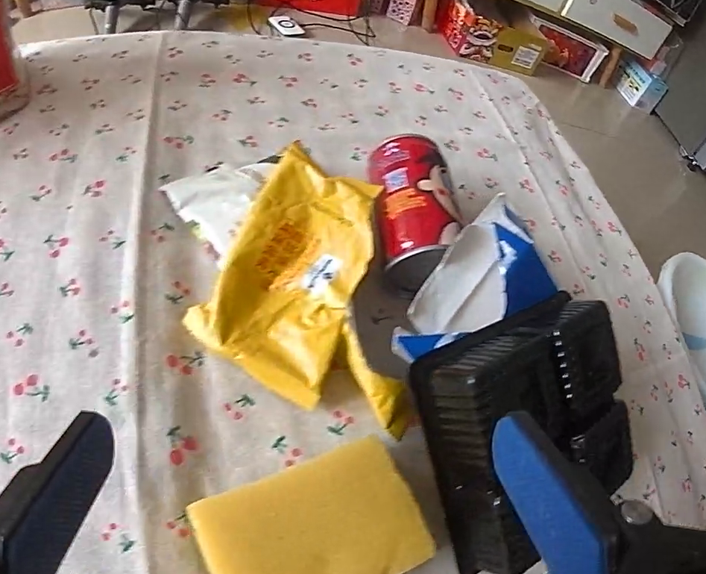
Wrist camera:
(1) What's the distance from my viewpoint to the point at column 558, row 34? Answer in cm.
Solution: 121.9
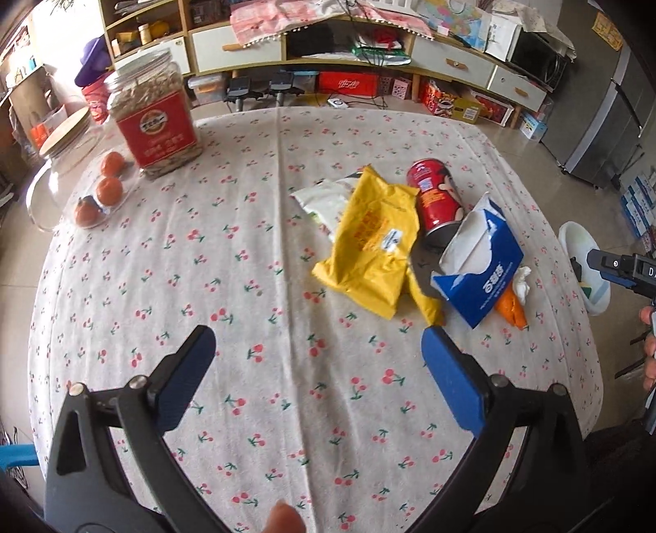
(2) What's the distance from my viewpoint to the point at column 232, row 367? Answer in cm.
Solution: 16.8
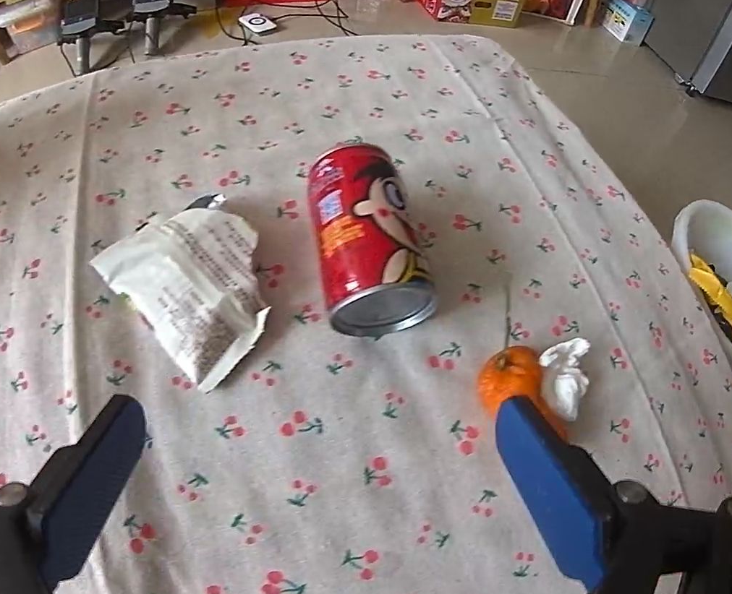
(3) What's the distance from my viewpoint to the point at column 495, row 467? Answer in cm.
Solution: 19.9
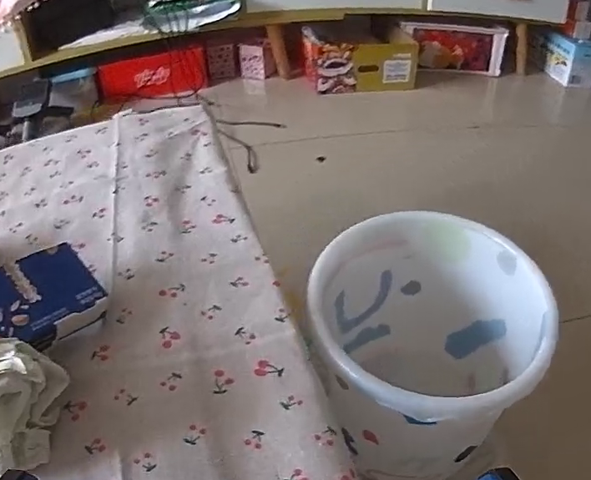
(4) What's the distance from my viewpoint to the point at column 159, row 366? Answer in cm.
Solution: 30.1
